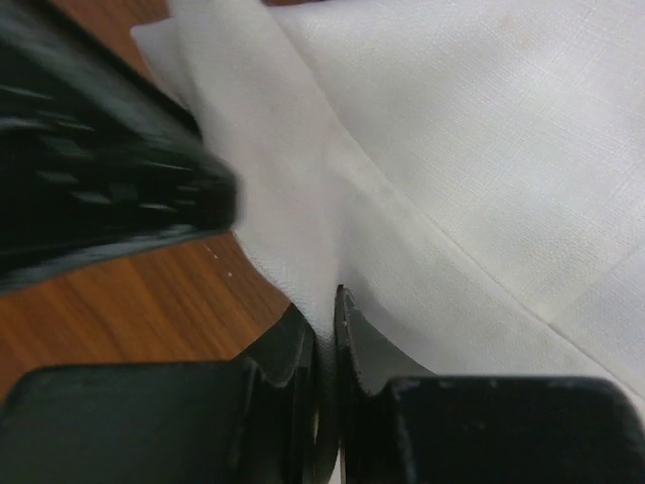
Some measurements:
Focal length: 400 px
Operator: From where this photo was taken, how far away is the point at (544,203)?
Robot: 125 millimeters.
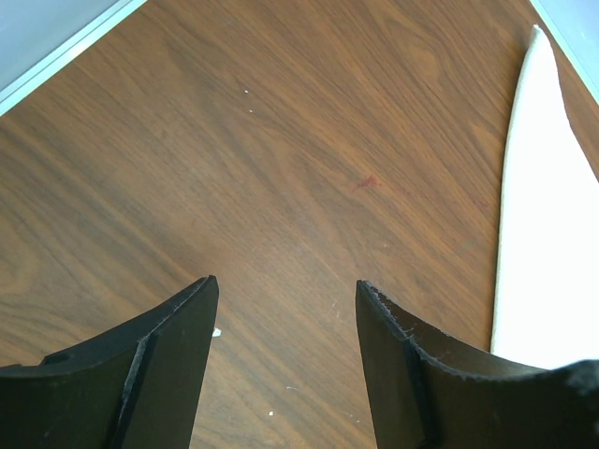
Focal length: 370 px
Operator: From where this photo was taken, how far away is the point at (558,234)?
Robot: 416 millimeters.
